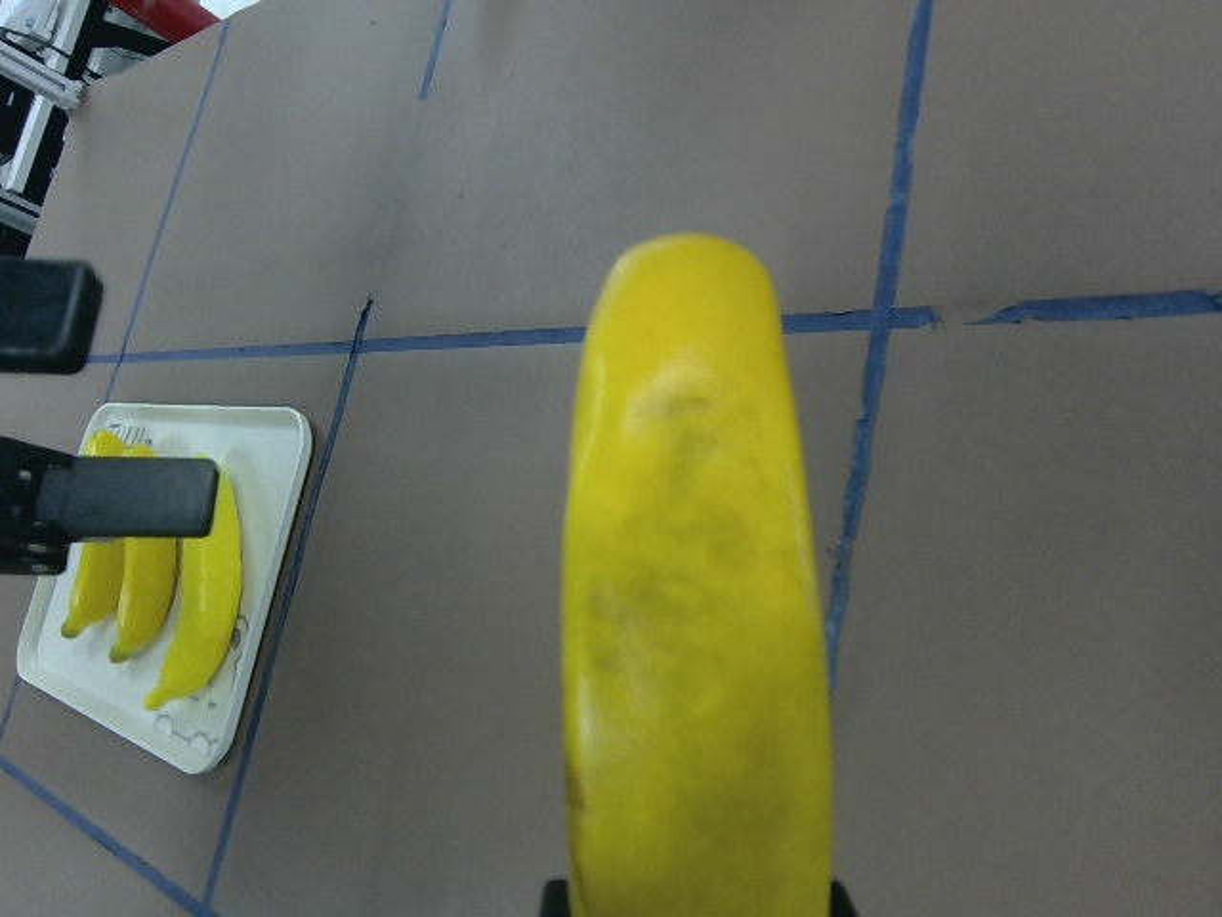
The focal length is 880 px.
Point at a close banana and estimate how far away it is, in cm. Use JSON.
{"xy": [697, 736], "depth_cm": 11.1}
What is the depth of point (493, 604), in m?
0.503
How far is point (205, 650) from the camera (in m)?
0.629
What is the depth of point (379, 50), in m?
0.754
